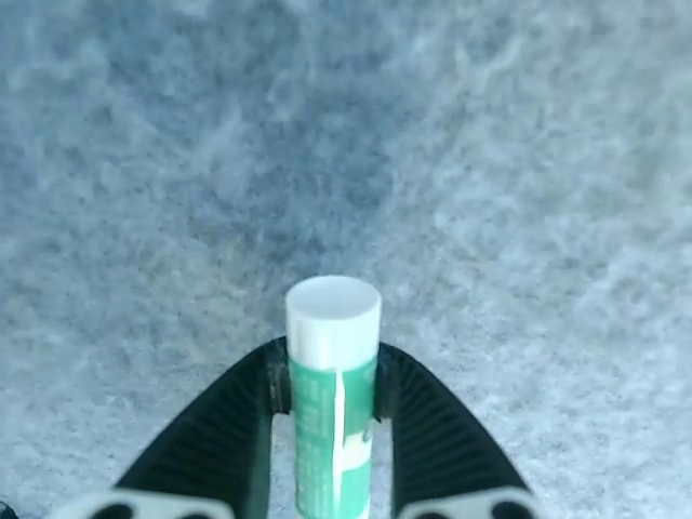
The z-distance from the camera to the surface at (116, 325) is 148 mm.
Relative to the camera, the surface at (114, 477) sits at a depth of 206 mm.
In the real scene, the surface at (137, 102) and the green-and-white stick at (333, 324) are separated by 64 mm, point to point.
Along the camera's viewing axis, the green-and-white stick at (333, 324) is 101 mm out.
Between the surface at (549, 466) and the surface at (116, 325), the distance is 163 mm.
Along the camera's viewing axis, the surface at (628, 135) is 106 mm out.
